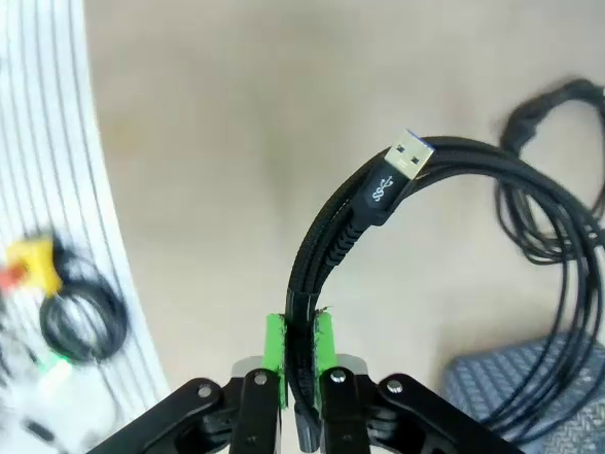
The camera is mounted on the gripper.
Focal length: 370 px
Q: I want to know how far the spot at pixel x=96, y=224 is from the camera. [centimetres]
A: 44.7 centimetres.
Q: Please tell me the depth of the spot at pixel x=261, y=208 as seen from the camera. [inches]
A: 11.8 inches.
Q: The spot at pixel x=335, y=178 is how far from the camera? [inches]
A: 11.5 inches.
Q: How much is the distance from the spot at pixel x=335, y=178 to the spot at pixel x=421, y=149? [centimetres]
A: 17.8 centimetres.
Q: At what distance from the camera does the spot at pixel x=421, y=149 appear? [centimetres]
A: 11.4 centimetres.
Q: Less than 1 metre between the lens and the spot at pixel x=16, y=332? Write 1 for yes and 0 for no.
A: 1
